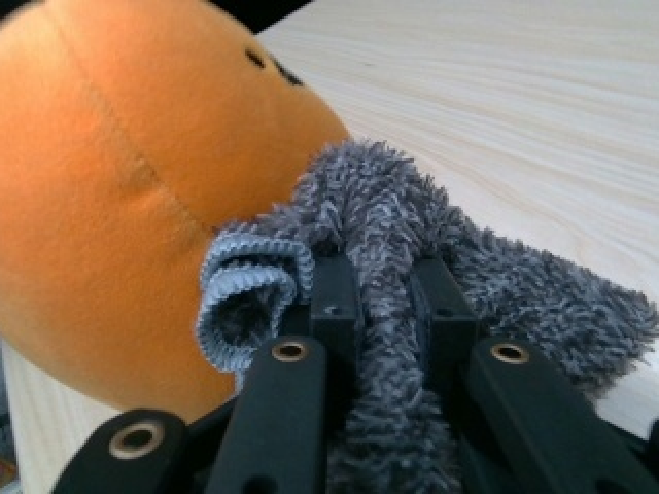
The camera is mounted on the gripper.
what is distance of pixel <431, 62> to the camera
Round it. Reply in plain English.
About 36 cm.
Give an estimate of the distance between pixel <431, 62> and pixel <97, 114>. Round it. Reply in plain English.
Somewhere around 31 cm.
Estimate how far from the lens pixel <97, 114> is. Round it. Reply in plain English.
11 cm from the camera.
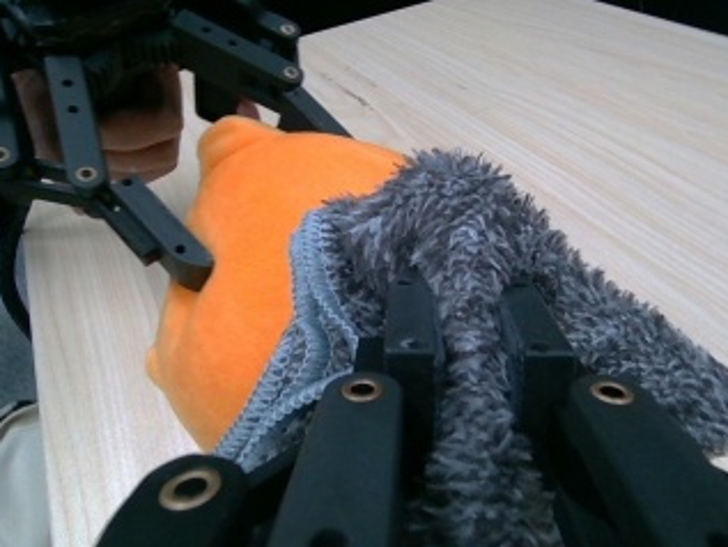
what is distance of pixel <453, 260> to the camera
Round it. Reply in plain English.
About 10 cm.
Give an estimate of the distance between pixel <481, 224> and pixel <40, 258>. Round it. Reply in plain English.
Somewhere around 31 cm.
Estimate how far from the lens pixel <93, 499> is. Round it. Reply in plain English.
20 cm from the camera.
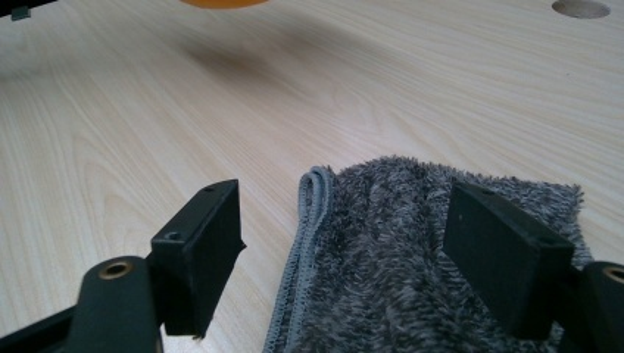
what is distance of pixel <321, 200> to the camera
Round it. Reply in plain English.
About 16 cm.
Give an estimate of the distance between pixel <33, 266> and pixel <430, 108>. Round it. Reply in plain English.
Somewhere around 27 cm.
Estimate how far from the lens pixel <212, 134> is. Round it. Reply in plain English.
24 cm from the camera.
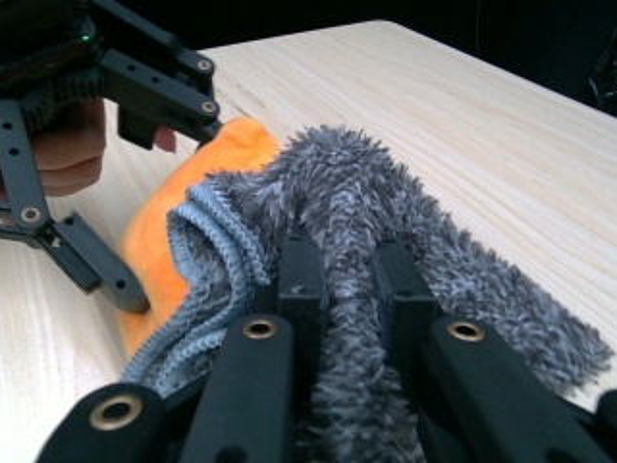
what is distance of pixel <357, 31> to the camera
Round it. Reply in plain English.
About 61 cm.
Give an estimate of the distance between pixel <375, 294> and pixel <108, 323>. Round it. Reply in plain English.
Somewhere around 19 cm.
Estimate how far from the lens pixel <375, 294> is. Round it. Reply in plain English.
9 cm from the camera.
